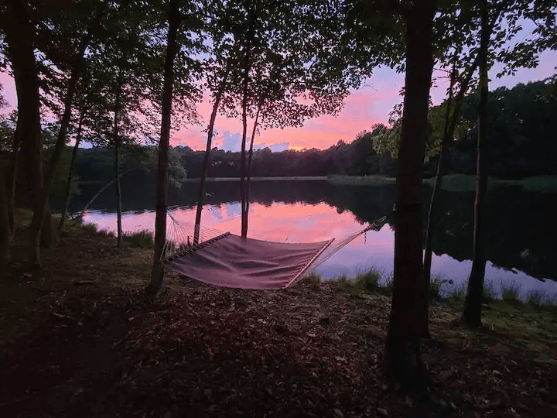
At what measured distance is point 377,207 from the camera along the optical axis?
20.4 m

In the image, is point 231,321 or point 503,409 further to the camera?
point 231,321

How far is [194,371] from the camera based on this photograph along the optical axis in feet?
7.73

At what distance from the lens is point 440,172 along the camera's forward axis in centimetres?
352

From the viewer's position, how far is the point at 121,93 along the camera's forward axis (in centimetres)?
587

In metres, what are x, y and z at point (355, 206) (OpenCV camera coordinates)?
(5.00, -0.18, 21.78)

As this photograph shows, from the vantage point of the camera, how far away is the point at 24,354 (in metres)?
2.57

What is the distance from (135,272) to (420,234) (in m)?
4.23

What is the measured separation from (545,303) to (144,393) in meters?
6.22

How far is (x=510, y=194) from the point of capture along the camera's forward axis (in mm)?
23938

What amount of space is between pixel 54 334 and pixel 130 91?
4.74 meters

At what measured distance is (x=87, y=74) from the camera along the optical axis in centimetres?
465

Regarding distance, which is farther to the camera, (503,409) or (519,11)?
(519,11)

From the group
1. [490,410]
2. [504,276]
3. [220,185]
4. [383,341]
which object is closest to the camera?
[490,410]

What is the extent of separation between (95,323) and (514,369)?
363cm

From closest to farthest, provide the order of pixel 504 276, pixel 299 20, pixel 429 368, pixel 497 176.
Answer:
pixel 429 368 < pixel 299 20 < pixel 504 276 < pixel 497 176

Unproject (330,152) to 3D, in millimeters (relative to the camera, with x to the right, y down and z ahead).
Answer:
(9704, -10567, 62312)

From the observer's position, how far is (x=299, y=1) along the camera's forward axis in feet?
12.1

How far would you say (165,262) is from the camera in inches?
131

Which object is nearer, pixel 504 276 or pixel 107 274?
pixel 107 274

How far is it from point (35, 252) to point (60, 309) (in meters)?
1.55

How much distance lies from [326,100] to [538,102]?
115 ft

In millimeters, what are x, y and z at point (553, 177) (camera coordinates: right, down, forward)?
(24734, -2818, 30156)
